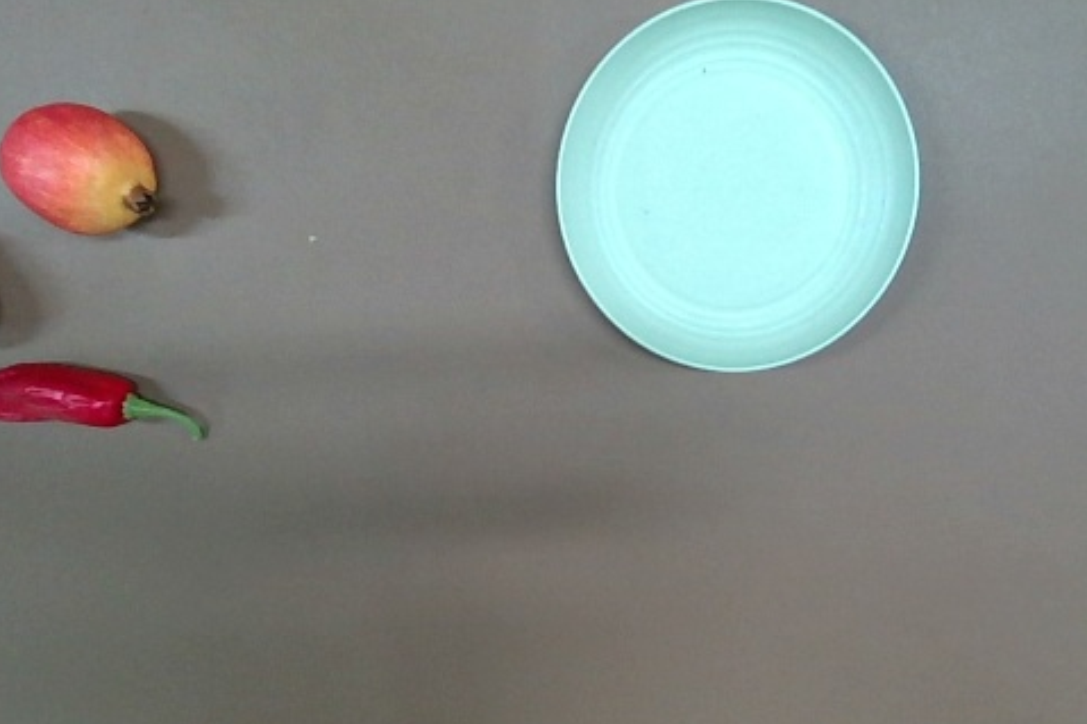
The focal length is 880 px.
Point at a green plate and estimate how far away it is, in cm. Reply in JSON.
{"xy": [738, 180], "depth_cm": 55.5}
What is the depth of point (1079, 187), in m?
0.553
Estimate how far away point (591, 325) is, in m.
0.590
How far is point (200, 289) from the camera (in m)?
0.594
